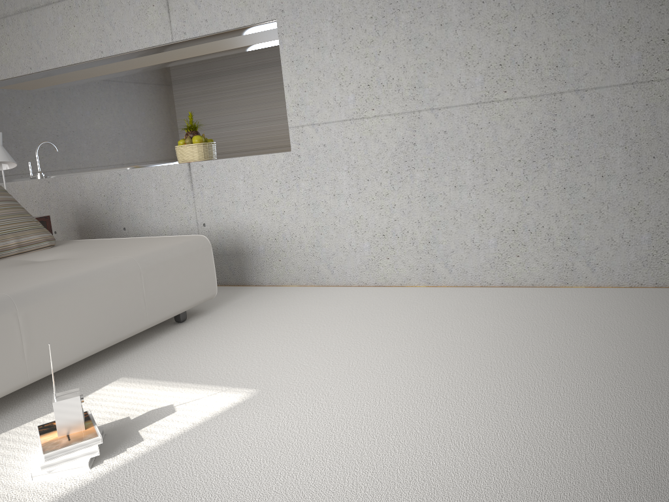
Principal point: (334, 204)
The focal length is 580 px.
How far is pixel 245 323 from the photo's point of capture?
355cm

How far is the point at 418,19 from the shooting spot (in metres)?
3.73

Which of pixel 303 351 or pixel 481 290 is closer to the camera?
pixel 303 351

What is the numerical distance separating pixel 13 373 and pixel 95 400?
37 centimetres

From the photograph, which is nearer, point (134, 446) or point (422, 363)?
point (134, 446)

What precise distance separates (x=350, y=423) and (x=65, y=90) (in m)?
7.03

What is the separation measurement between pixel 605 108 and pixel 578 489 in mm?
2388

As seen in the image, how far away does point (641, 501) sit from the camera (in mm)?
1525

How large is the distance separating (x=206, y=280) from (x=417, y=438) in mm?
2181

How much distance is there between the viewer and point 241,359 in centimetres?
292

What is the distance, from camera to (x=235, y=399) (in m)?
2.45

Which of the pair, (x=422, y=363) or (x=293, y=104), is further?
(x=293, y=104)

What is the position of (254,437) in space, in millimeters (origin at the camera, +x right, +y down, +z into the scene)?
(-291, 846, 2098)

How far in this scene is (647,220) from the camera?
3347mm

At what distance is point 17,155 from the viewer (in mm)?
7003

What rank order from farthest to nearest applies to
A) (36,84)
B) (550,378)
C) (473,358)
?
(36,84)
(473,358)
(550,378)

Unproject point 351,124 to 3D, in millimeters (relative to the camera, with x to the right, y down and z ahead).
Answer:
(116, -559, 4022)

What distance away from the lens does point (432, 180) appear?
384cm

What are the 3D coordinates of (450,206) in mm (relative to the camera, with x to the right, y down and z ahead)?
(766, 10, 3813)

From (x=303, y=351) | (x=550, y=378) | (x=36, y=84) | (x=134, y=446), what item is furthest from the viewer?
(x=36, y=84)

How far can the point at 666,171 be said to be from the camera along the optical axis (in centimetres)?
327

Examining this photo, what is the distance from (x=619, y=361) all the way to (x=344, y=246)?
211 cm

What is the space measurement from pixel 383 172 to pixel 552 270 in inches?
49.5
